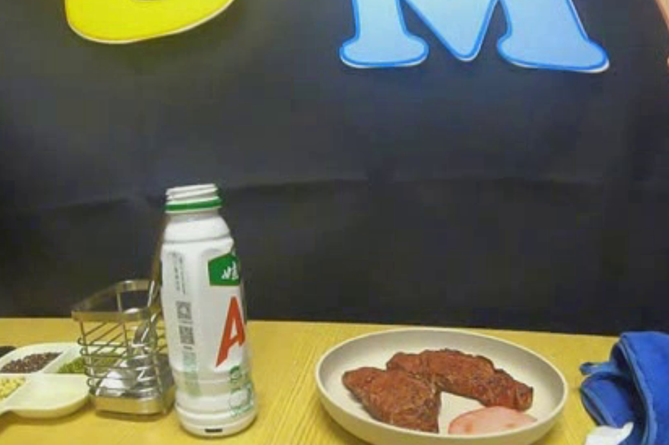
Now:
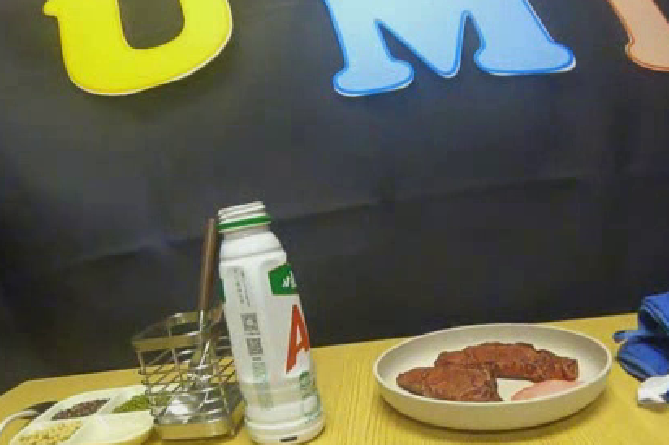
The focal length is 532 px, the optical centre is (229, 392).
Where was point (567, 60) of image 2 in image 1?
[599, 62]
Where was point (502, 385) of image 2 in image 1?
[446, 404]
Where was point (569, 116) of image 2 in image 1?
[589, 118]
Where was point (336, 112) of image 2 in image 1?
[338, 82]
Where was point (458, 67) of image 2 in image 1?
[478, 51]
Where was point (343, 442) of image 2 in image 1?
[268, 440]
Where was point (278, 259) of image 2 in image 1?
[222, 247]
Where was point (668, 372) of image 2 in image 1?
[624, 424]
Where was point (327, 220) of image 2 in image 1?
[311, 191]
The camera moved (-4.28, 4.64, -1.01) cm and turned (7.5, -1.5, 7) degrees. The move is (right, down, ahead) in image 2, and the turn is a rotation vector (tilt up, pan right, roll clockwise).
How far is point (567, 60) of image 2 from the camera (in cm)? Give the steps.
Match in image 1: (599, 62)
Lens distortion: too large to triangulate
Estimated depth ~ 50.1 cm
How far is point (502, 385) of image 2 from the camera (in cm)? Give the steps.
Match in image 1: (446, 404)
Lens distortion: too large to triangulate
Estimated depth ~ 41.3 cm
